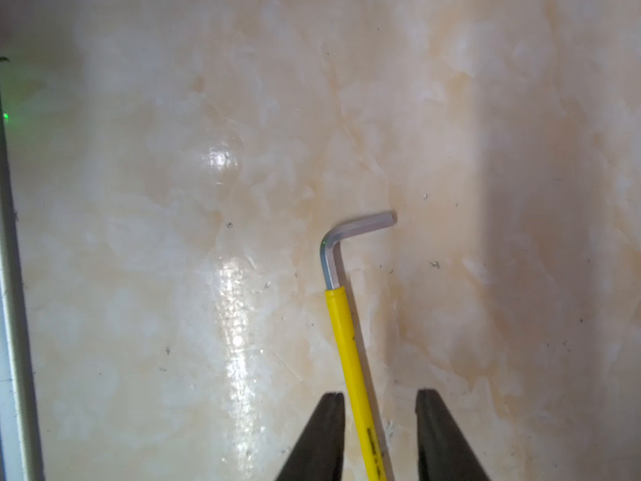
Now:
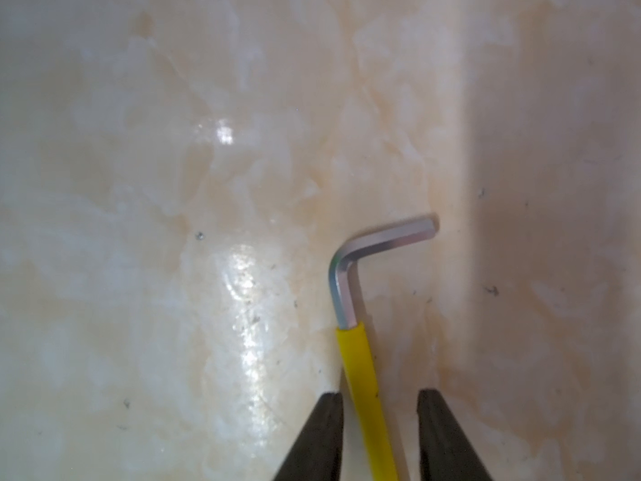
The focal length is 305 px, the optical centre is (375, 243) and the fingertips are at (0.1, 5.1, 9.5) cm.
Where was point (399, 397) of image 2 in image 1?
[370, 344]
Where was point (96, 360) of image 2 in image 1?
[147, 316]
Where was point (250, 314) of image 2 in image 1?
[263, 282]
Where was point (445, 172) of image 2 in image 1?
[400, 182]
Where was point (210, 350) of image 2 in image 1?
[232, 308]
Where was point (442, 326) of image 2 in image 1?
[401, 290]
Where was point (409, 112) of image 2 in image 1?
[375, 142]
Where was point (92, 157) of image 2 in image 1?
[157, 170]
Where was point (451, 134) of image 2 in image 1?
[404, 157]
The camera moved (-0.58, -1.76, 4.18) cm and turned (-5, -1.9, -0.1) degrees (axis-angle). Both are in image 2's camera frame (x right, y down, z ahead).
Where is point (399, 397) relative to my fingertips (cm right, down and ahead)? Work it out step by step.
In image 1: (370, 344)
Lens distortion: small
Corrected for the turn = (370, 344) rotated by (5, 1.9, 0.1) degrees = (380, 315)
Disparity in y = 315 - 397 = -82 px
Pixels from centre = 315 - 243 = 72 px
Depth = (focal length * move down - pixels from centre * move ahead) / disparity = (305 * (-1.76) - 72 * 4.18) / (-82) = (-536.8 - 300.96) / (-82) = -837.76 / (-82) = 10.2 cm
Right of the camera ~ 0.8 cm
Down from the camera ~ 4.8 cm
Offset = (right, down, depth) - fingertips = (0.8, 4.8, 10.2) - (0.1, 5.1, 9.5) = (0.7, -0.3, 0.7) cm
Between the fingers? maybe
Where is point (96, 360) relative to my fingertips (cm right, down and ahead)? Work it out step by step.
In image 1: (147, 316)
Lens distortion: small
Corrected for the turn = (147, 316) rotated by (5, 1.9, 0.1) degrees = (166, 287)
Disparity in y = 287 - 360 = -73 px
Pixels from centre = 287 - 243 = 44 px
Depth = (focal length * move down - pixels from centre * move ahead) / disparity = (305 * (-1.76) - 44 * 4.18) / (-73) = (-536.8 - 183.92) / (-73) = -720.72 / (-73) = 9.9 cm
Right of the camera ~ -9.1 cm
Down from the camera ~ 3.5 cm
Offset = (right, down, depth) - fingertips = (-9.1, 3.5, 9.9) - (0.1, 5.1, 9.5) = (-9.2, -1.6, 0.4) cm
Between the fingers? no
